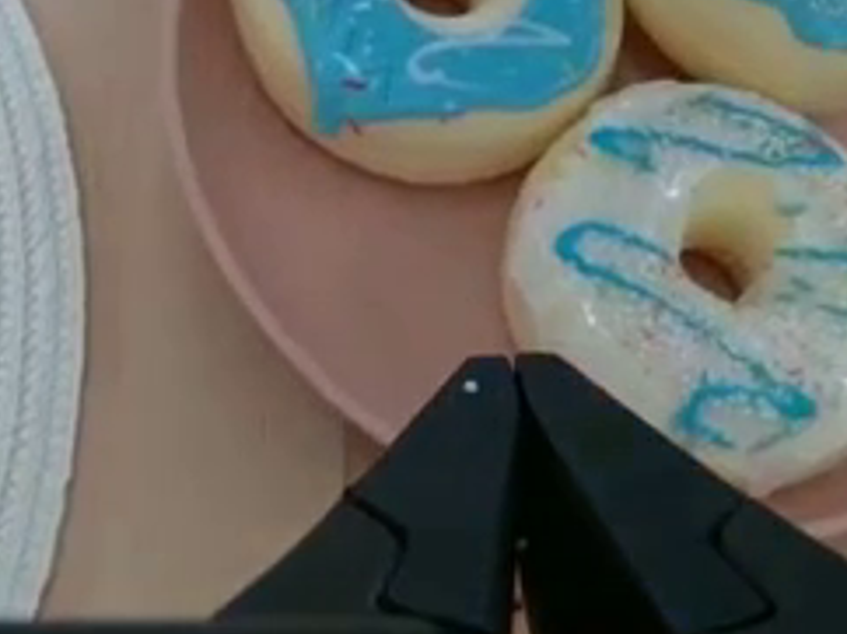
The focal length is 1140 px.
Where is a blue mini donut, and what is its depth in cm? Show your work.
Position in the image: (428, 96)
Endpoints: (236, 5), (617, 5)
Size in the image = 617 - 236 = 381 px
Real size ≈ 7.8 cm
Distance from the camera = focal length × real size / size in the image = 1140 × 7.8 / 381 = 23.3 cm
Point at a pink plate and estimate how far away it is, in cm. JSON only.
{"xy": [358, 257], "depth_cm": 22.3}
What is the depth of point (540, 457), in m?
0.086
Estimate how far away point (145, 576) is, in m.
0.197
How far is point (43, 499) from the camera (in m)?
0.197
